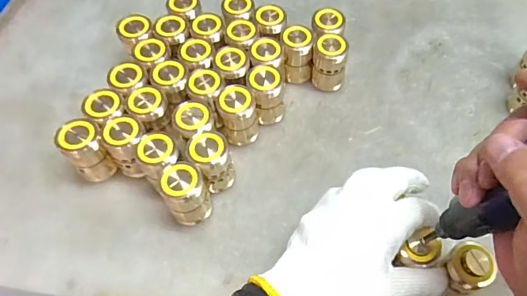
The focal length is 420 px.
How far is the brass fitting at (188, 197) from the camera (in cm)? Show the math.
Opposite edges: (171, 165), (200, 222)
Actual size ≈ 6.1 cm
Apparent size = √((200 - 171)² + (222 - 165)²) = 64 px
Depth = focal length · actual size / apparent size = 420 · 6.1 / 64 = 40.0 cm
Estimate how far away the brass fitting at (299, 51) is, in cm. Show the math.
Opposite edges: (297, 25), (297, 84)
Actual size ≈ 6.9 cm
Apparent size = 84 - 25 = 59 px
Depth = focal length · actual size / apparent size = 420 · 6.9 / 59 = 49.1 cm
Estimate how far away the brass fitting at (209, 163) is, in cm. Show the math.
Opposite edges: (195, 134), (231, 186)
Actual size ≈ 6.2 cm
Apparent size = √((231 - 195)² + (186 - 134)²) = 63 px
Depth = focal length · actual size / apparent size = 420 · 6.2 / 63 = 41.3 cm
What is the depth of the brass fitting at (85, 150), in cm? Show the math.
Opposite edges: (69, 120), (99, 182)
Actual size ≈ 6.7 cm
Apparent size = √((99 - 69)² + (182 - 120)²) = 69 px
Depth = focal length · actual size / apparent size = 420 · 6.7 / 69 = 40.8 cm
